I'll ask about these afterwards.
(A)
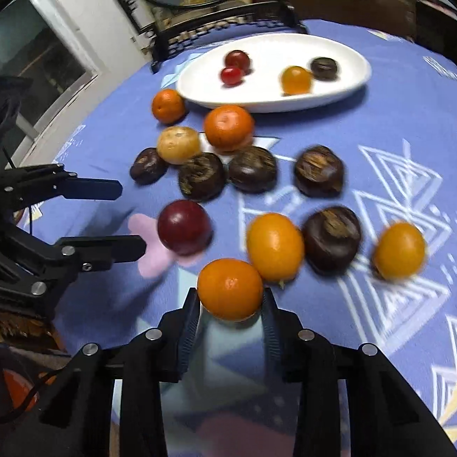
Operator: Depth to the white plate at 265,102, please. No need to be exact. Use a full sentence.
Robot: The distance between the lens and the white plate at 265,102 is 16 centimetres.
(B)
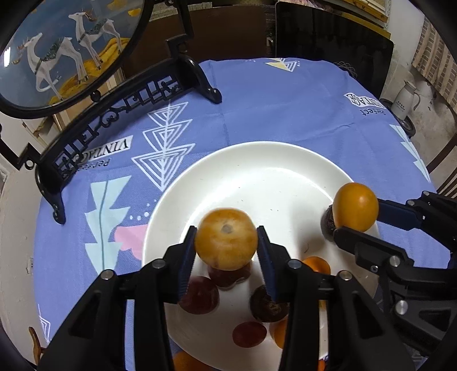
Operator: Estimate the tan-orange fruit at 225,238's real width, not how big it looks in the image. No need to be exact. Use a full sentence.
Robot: The tan-orange fruit at 225,238 measures 4 centimetres across.
